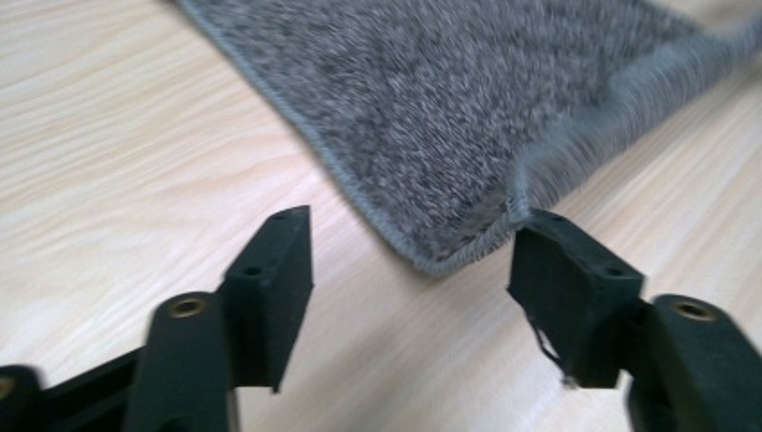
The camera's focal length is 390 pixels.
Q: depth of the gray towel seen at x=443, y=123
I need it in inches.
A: 7.6
